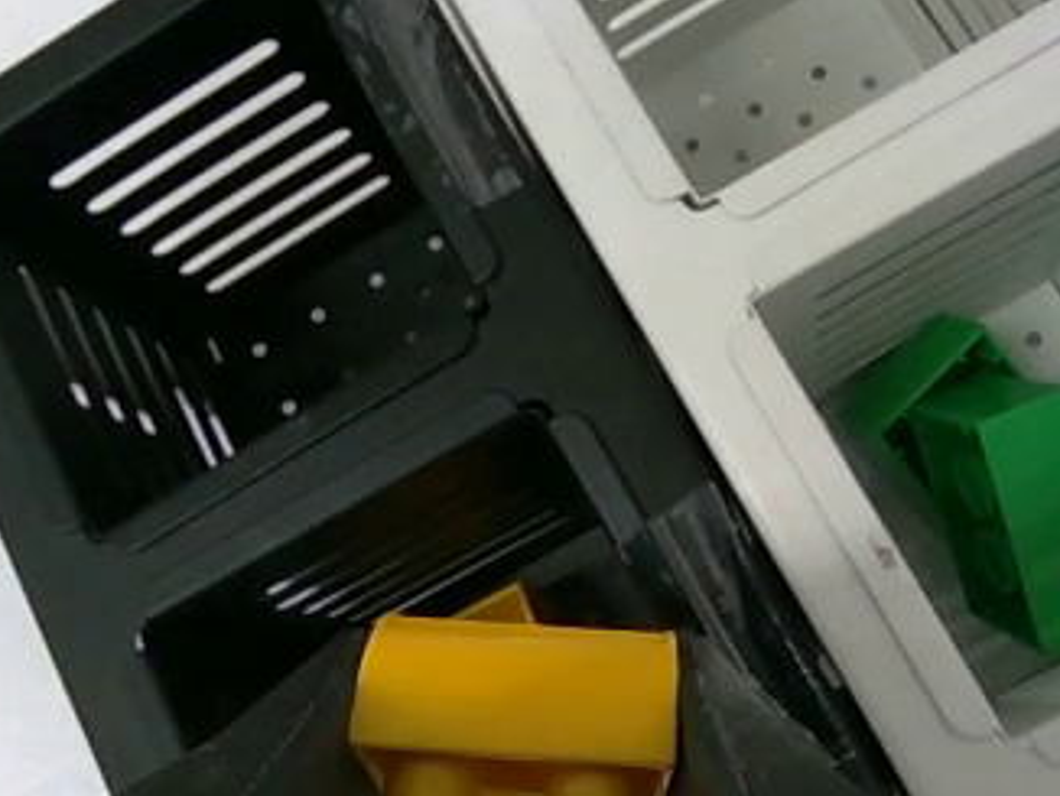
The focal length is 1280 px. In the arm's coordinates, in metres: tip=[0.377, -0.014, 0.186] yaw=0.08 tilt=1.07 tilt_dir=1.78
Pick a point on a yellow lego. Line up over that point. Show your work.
Yellow lego: at (512, 739)
Where the gripper would land: (521, 667)
Offset right in the image ~ 0.004 m
Offset up in the image ~ -0.008 m
Image right, in the arm's axes = (cos(yaw), sin(yaw)) = (cos(0.08), sin(0.08)) = (0.997, 0.080)
Image up, in the arm's axes = (-sin(yaw), cos(yaw)) = (-0.080, 0.997)
Move = offset right * image right + offset up * image up = 0.004 * (0.997, 0.080) + (-0.008) * (-0.080, 0.997) = (0.005, -0.008) m
New position = tip + move = (0.377, -0.014) + (0.005, -0.008) = (0.382, -0.022) m
Distance to move = sqrt(0.005**2 + (-0.008)**2) = 0.009 m
Lined up before moving (within 0.02 m)? 0.009 < 0.02, so yes
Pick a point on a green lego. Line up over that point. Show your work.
Green lego: at (1022, 498)
Where the gripper would land: (521, 667)
Offset right in the image ~ 0.067 m
Offset up in the image ~ 0.034 m
Image right, in the arm's axes = (cos(yaw), sin(yaw)) = (cos(0.08), sin(0.08)) = (0.997, 0.080)
Image up, in the arm's axes = (-sin(yaw), cos(yaw)) = (-0.080, 0.997)
Move = offset right * image right + offset up * image up = 0.067 * (0.997, 0.080) + 0.034 * (-0.080, 0.997) = (0.064, 0.039) m
New position = tip + move = (0.377, -0.014) + (0.064, 0.039) = (0.441, 0.025) m
Distance to move = sqrt(0.064**2 + 0.039**2) = 0.075 m
Lined up before moving (within 0.02 m)? 0.075 >= 0.02, so no
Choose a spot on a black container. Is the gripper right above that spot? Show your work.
Black container: at (294, 368)
Where the gripper would land: (521, 667)
Offset right in the image ~ -0.098 m
Offset up in the image ~ 0.082 m
Image right, in the arm's axes = (cos(yaw), sin(yaw)) = (cos(0.08), sin(0.08)) = (0.997, 0.080)
Image up, in the arm's axes = (-sin(yaw), cos(yaw)) = (-0.080, 0.997)
Move = offset right * image right + offset up * image up = -0.098 * (0.997, 0.080) + 0.082 * (-0.080, 0.997) = (-0.104, 0.074) m
New position = tip + move = (0.377, -0.014) + (-0.104, 0.074) = (0.273, 0.060) m
Distance to move = sqrt((-0.104)**2 + 0.074**2) = 0.128 m
Lined up (within 0.02 m)? 0.128 >= 0.02, so no
